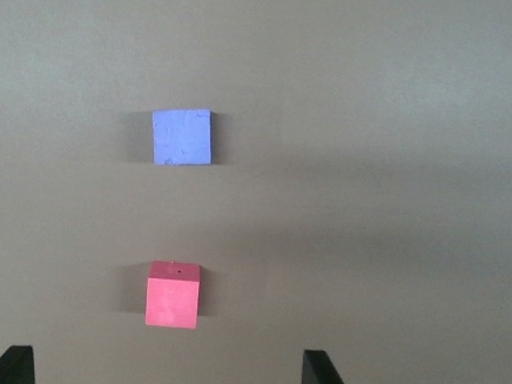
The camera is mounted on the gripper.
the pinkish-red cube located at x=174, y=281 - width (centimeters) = 6
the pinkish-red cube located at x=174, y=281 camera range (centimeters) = 53
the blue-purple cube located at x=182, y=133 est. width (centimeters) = 6
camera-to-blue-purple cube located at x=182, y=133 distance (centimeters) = 49
